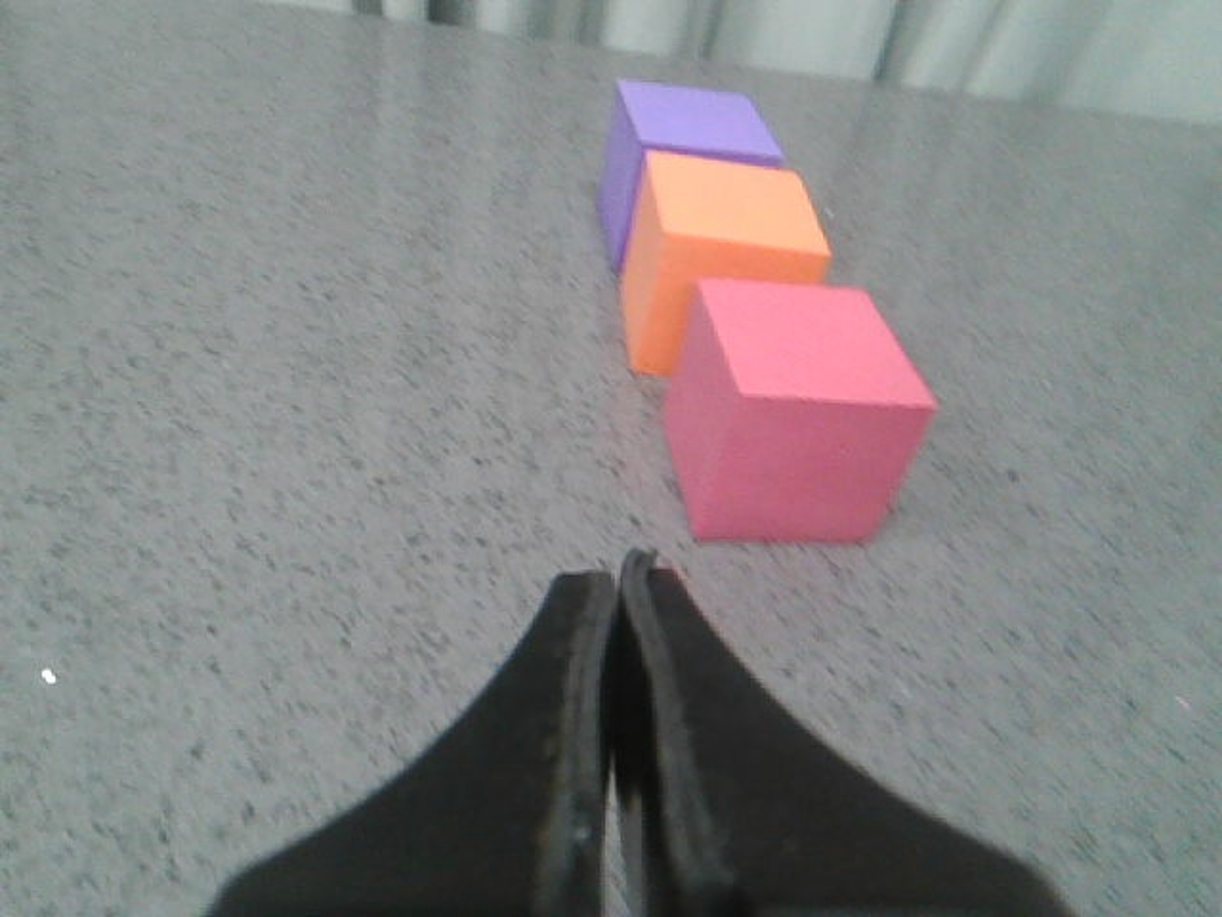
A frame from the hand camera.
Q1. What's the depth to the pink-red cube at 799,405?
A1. Approximately 0.261 meters.

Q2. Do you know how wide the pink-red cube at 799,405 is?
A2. Approximately 0.088 meters.

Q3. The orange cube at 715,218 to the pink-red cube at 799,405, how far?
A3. Approximately 0.094 meters.

